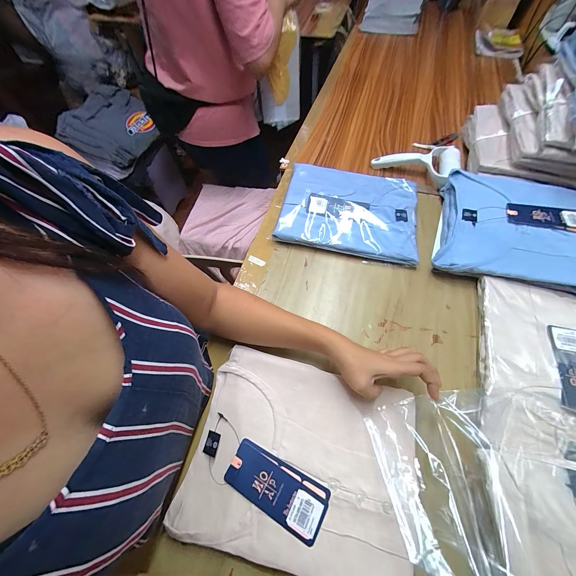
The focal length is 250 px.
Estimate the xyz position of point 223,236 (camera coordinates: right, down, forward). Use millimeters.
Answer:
(-221, -175, 861)

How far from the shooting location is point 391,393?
1.120ft

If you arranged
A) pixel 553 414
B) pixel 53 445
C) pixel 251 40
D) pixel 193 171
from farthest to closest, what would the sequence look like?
pixel 193 171 > pixel 251 40 > pixel 553 414 > pixel 53 445

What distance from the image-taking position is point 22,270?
0.460 ft

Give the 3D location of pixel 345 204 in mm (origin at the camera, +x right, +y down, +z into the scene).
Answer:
(113, -165, 495)

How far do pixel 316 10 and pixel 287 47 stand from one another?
87.0cm

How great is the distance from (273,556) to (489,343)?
38.6 cm

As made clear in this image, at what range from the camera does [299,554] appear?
0.892 feet

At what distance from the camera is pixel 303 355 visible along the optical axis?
1.209 ft

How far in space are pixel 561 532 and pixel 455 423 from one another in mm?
107

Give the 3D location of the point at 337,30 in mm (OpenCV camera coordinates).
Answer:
(212, -1107, 1072)

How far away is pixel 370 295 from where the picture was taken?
0.439 m

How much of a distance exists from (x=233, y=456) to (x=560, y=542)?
326mm

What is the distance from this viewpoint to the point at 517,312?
15.43 inches

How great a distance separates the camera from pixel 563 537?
0.235 meters

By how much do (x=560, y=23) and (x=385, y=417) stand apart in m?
1.320

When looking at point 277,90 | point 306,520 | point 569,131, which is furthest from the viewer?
point 277,90

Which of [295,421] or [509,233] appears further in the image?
[509,233]

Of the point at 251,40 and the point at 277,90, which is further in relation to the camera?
the point at 277,90

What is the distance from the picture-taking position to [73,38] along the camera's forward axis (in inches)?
66.66

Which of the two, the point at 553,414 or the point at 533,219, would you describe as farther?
the point at 533,219

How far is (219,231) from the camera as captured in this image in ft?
2.858

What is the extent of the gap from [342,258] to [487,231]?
246mm
